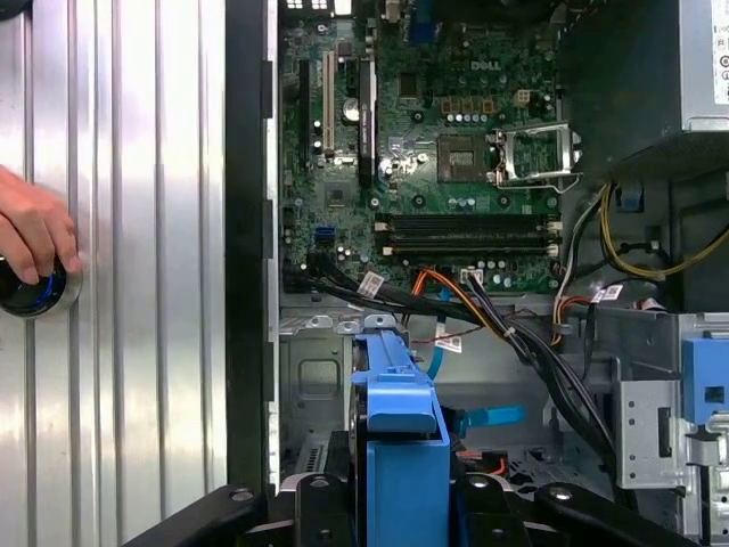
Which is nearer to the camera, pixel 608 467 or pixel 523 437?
pixel 608 467

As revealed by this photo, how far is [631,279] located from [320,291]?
27.1cm

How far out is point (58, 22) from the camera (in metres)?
0.413

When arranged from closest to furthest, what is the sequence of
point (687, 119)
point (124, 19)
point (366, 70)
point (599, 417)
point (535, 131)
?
point (687, 119)
point (599, 417)
point (366, 70)
point (535, 131)
point (124, 19)

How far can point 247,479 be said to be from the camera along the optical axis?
234 millimetres

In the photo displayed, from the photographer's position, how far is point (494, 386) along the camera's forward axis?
16.24 inches

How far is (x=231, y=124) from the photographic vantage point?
0.775ft

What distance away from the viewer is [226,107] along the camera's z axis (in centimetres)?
23.6

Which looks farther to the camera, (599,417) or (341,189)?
(341,189)

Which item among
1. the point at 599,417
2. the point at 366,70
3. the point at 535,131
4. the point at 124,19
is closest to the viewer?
the point at 599,417

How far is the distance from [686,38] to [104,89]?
0.452 metres

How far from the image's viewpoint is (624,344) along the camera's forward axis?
30.5 centimetres

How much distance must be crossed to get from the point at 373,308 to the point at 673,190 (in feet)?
0.986

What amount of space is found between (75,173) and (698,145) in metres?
0.494

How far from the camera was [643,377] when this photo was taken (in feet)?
0.921

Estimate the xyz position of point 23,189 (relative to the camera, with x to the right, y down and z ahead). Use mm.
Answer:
(-280, -73, 369)

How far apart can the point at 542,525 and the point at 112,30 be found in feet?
1.648

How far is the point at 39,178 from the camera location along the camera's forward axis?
408 mm

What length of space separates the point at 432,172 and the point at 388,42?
0.123 metres

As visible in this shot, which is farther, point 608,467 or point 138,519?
point 138,519

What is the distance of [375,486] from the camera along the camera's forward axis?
10.9 centimetres

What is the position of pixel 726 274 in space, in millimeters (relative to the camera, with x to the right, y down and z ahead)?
(288, -3, 353)

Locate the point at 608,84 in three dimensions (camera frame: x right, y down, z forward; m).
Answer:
(0.183, -0.144, 0.332)
